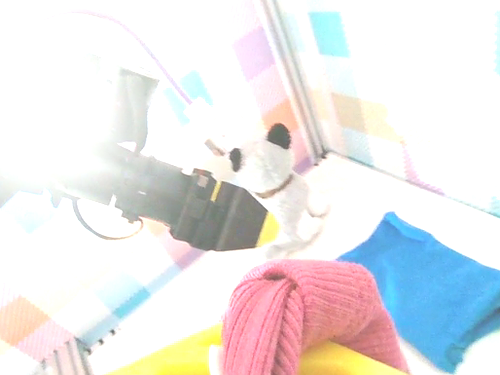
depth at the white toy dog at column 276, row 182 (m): 0.70
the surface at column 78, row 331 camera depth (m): 0.81
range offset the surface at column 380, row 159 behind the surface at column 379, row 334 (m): 0.74
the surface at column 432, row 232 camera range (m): 0.67
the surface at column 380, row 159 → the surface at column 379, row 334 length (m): 0.79
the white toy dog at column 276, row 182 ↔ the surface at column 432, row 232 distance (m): 0.29
